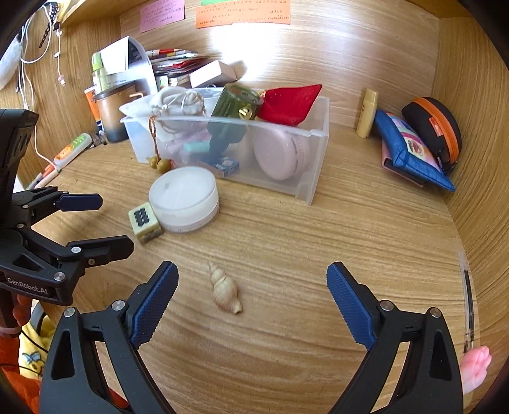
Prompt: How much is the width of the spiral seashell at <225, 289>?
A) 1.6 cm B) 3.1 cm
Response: A

